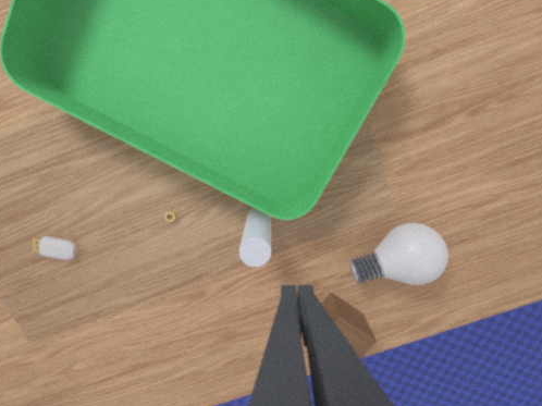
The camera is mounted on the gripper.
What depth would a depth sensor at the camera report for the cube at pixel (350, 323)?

approx. 12.1 in

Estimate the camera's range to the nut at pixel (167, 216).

approx. 12.6 in

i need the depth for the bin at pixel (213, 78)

approx. 11.4 in

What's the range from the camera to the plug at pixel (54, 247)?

approx. 12.6 in

